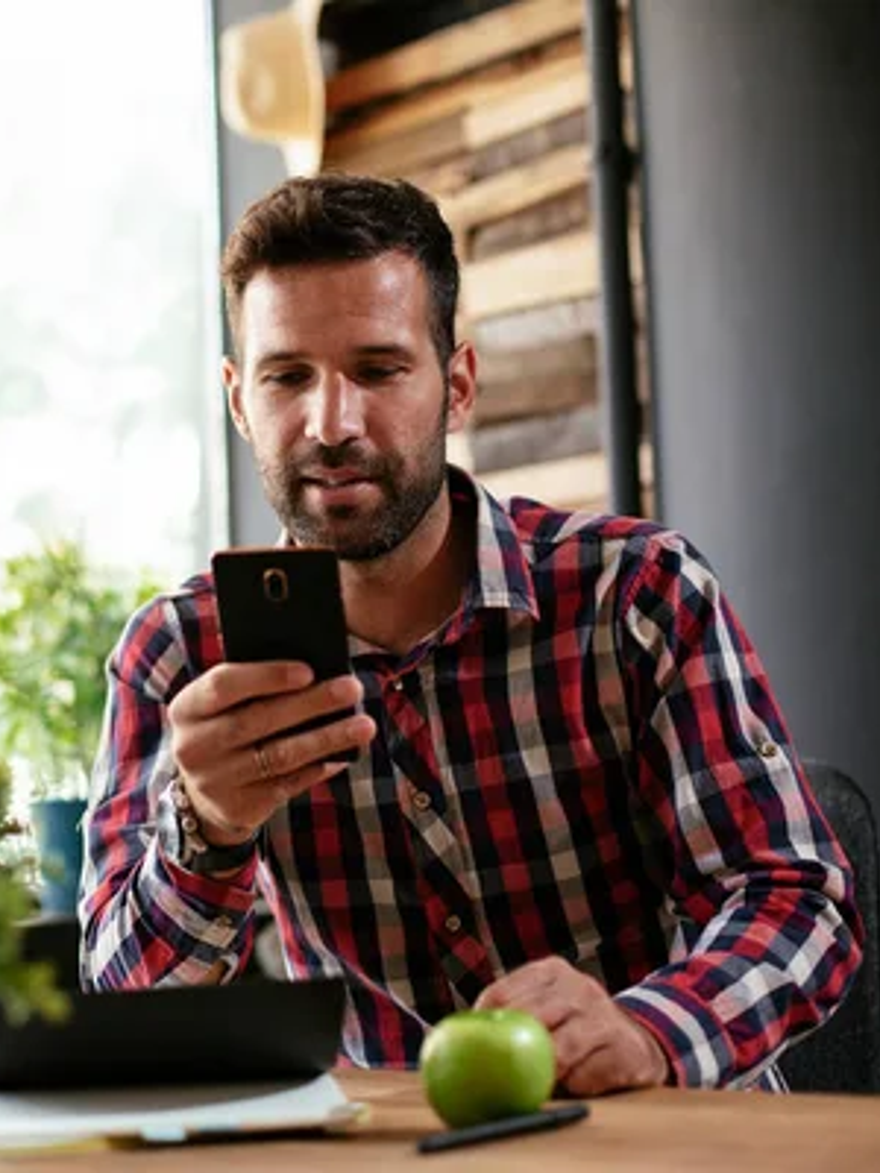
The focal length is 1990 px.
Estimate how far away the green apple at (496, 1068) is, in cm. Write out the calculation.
Edges: (418, 1068), (556, 1068)
Real span across the line of sight ≈ 8.4 cm
Span in the image = 556 - 418 = 138 px
Depth = focal length × real span / span in the image = 1990 × 8.4 / 138 = 121.1 cm
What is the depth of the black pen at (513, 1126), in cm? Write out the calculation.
Edges: (416, 1151), (589, 1109)
Real span across the line of sight ≈ 10.7 cm
Span in the image = √((589 - 416)² + (1151 - 1109)²) = 178 px
Depth = focal length × real span / span in the image = 1990 × 10.7 / 178 = 119.6 cm
